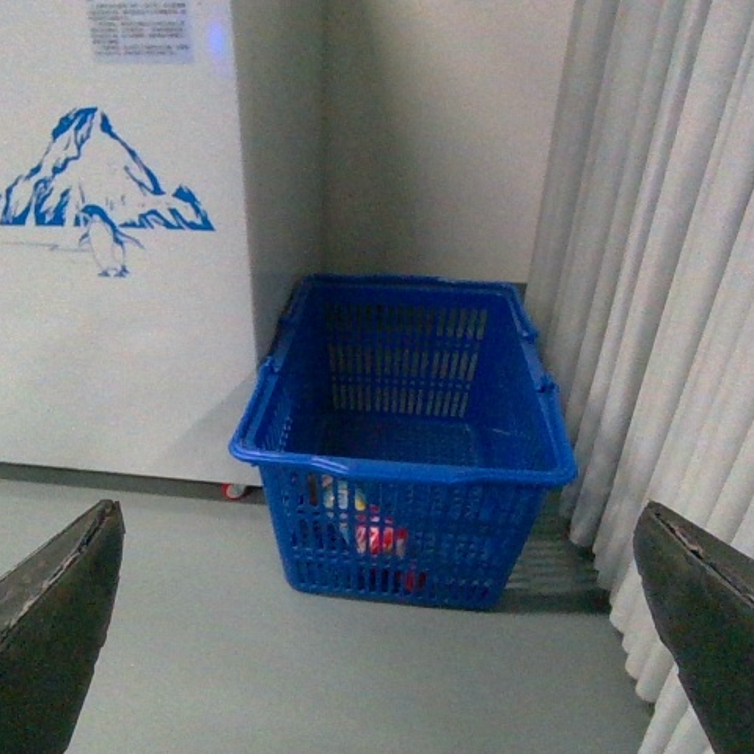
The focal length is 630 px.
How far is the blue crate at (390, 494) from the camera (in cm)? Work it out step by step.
Actual size ≈ 33.7 cm
Edges: (237, 428), (571, 452)
Size in the image = √((571 − 237)² + (452 − 428)²) = 335 px
Distance from the camera = focal length × actual size / size in the image = 630 × 33.7 / 335 = 63.4 cm
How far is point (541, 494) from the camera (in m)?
0.61
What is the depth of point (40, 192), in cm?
65.8
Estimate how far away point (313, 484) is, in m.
0.69
